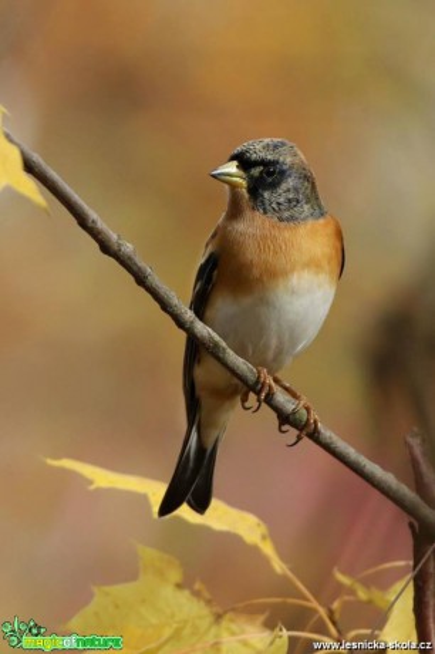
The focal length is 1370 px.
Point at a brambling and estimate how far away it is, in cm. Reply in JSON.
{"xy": [253, 297], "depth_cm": 48.7}
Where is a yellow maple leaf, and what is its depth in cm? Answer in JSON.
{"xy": [209, 519], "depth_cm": 49.8}
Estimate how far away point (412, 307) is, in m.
0.54
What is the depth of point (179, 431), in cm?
50.9
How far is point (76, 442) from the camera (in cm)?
48.9
